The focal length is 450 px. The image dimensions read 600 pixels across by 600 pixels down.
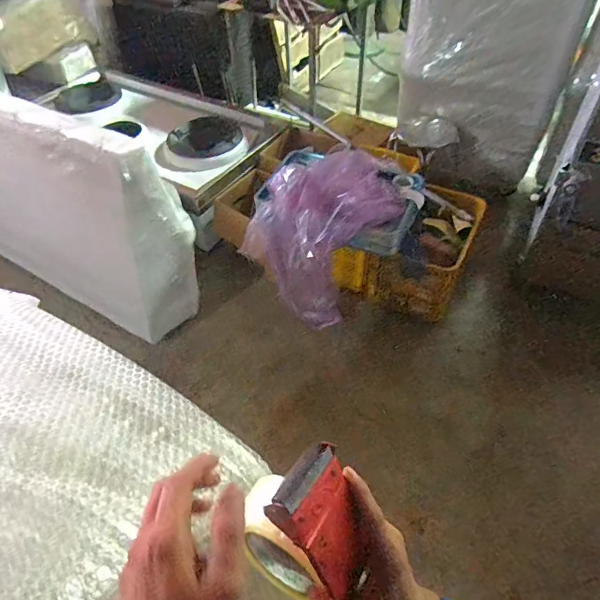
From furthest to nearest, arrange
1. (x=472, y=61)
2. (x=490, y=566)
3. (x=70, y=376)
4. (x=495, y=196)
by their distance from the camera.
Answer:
(x=495, y=196), (x=472, y=61), (x=490, y=566), (x=70, y=376)

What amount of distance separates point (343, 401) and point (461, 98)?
1396 mm

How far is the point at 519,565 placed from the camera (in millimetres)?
1371

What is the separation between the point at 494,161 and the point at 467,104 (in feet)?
1.079

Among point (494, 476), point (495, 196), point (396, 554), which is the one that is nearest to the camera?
point (396, 554)

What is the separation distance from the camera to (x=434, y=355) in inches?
72.67

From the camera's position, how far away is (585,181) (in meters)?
1.454

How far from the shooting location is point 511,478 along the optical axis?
4.955ft

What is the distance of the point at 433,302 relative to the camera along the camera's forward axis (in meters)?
1.807

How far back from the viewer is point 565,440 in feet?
5.053

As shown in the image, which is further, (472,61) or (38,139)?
(472,61)

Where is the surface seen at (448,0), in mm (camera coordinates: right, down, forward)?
(617, -1245, 1852)

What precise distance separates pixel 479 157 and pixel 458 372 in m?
1.091

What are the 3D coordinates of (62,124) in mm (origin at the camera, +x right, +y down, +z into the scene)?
(-727, -537, 1364)

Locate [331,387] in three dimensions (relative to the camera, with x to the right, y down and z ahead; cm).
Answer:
(12.0, 33.5, 169.9)

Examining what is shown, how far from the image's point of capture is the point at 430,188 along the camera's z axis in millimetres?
1797

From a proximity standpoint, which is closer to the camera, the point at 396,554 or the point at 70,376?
the point at 396,554

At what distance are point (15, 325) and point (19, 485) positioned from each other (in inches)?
11.36

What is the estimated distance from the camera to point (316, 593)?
0.378 meters

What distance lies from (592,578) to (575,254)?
1.089 m

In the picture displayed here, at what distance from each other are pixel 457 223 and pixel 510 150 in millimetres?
532

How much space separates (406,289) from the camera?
181.0 cm
